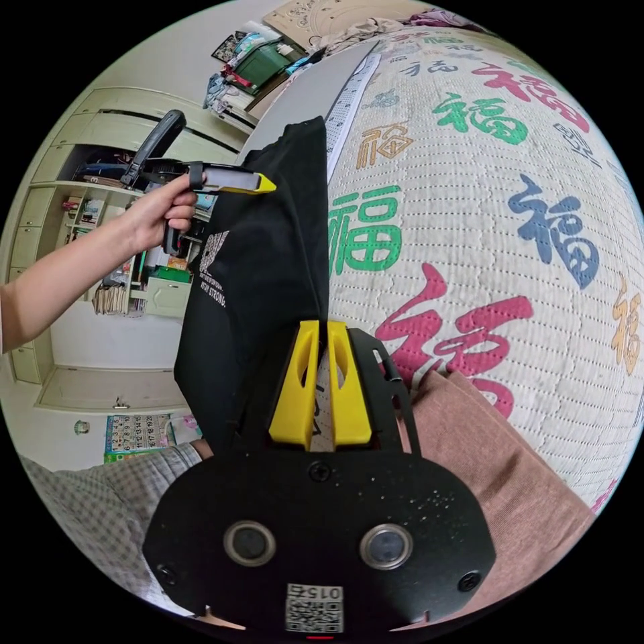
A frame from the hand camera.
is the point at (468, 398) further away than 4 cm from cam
Yep
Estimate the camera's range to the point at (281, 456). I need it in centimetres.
4.8 cm
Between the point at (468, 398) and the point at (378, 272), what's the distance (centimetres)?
11.0 cm
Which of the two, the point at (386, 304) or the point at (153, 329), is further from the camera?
The point at (153, 329)
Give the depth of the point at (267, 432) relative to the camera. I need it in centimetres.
6.0 cm
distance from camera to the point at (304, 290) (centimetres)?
18.6 cm
